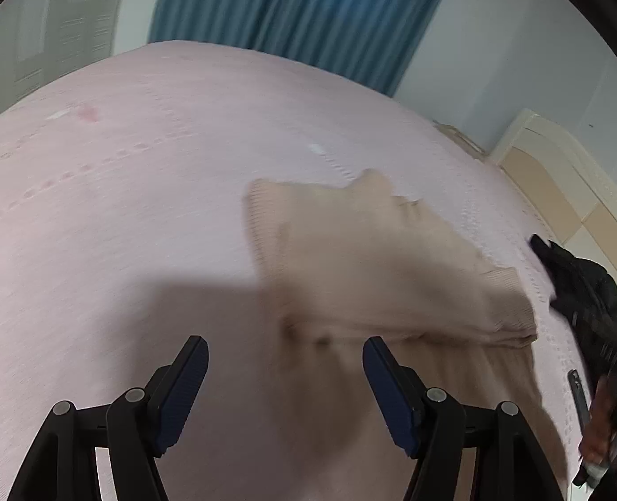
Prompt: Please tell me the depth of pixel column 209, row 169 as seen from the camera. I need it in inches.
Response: 10 in

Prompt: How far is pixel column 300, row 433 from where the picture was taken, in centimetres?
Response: 13 cm

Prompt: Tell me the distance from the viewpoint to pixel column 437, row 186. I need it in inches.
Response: 20 in

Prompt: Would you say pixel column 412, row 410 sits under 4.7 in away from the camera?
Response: yes

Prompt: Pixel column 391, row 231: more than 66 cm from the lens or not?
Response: no

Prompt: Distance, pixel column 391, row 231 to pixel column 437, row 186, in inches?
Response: 12 in

